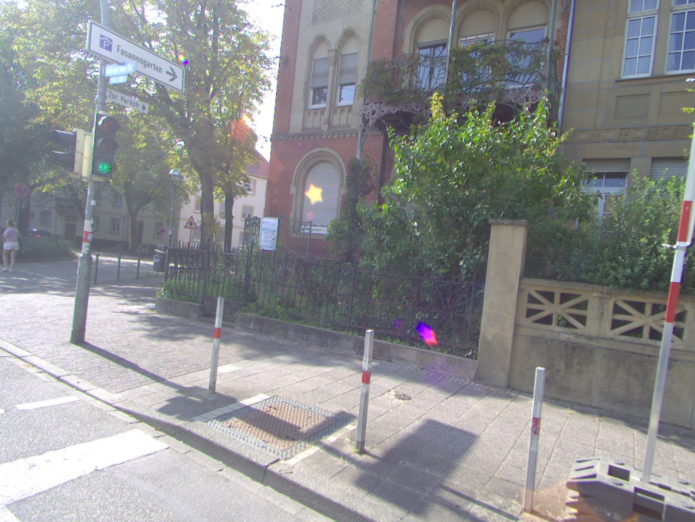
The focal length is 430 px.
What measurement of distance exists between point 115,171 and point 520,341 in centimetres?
578

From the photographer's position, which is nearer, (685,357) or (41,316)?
(685,357)

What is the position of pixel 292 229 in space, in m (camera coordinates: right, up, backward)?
(-1.82, 0.99, -14.35)

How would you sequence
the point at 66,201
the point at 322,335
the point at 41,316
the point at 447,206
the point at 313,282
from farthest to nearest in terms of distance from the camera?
the point at 66,201
the point at 313,282
the point at 41,316
the point at 322,335
the point at 447,206

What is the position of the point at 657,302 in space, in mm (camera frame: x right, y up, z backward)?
(3430, -444, -4685)

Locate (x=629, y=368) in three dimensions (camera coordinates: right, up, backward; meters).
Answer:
(3.16, -1.16, -4.74)

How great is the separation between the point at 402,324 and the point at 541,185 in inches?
115

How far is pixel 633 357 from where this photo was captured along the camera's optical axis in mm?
4728

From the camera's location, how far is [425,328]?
21.4ft

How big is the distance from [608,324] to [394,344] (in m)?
2.69

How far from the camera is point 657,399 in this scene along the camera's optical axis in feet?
15.0

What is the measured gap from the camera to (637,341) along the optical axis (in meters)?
4.76

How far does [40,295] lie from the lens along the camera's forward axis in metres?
10.2

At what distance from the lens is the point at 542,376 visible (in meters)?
5.16

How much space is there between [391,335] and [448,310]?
3.13ft

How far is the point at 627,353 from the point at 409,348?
8.52ft

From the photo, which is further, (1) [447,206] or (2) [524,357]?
(1) [447,206]

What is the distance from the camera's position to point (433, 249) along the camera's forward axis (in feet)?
20.5

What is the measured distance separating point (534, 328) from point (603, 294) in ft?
2.80

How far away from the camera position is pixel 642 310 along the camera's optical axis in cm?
507

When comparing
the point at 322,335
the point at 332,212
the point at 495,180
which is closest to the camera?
the point at 495,180

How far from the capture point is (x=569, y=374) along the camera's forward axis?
5.02 m
